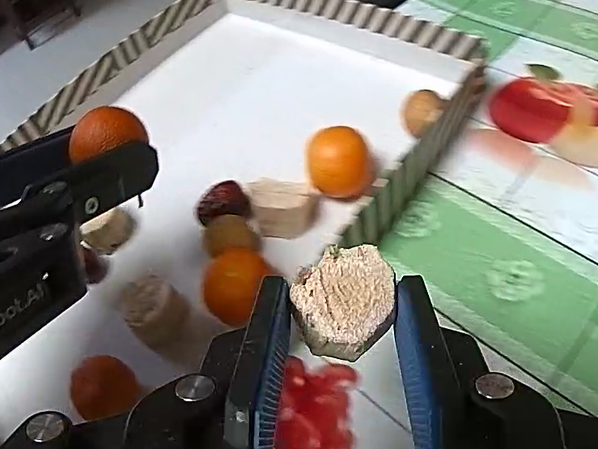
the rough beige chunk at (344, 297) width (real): 2.6 centimeters
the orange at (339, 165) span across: 3.0 centimeters
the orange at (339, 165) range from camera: 23.2 centimeters
